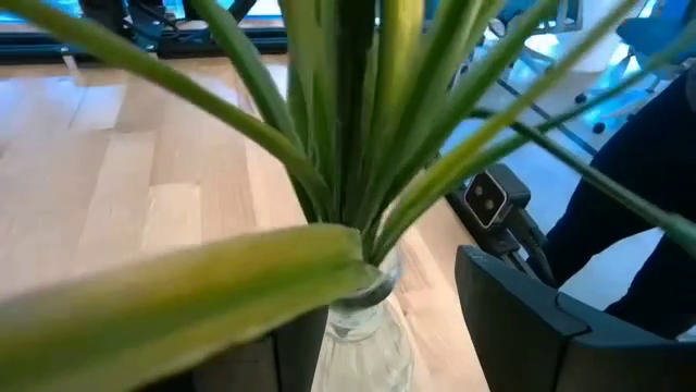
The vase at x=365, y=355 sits 13.5 centimeters from the gripper's fingertips.
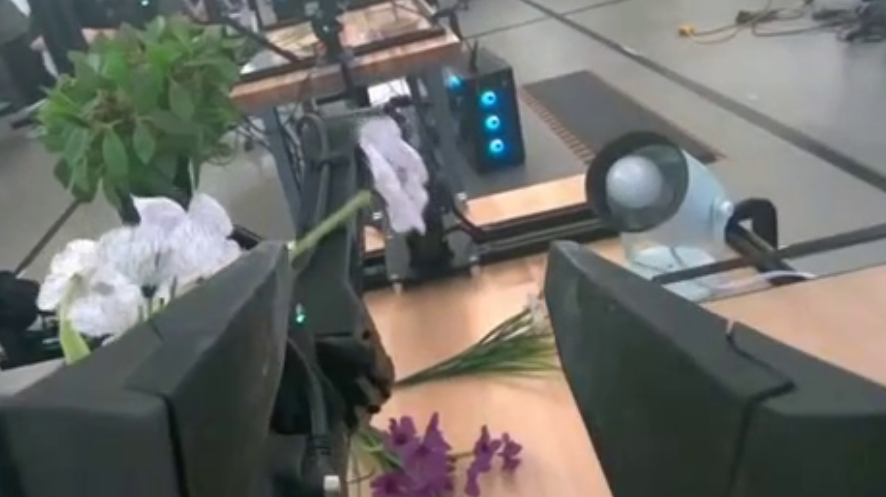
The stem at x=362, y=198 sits 33.3 centimeters from the gripper's fingertips.
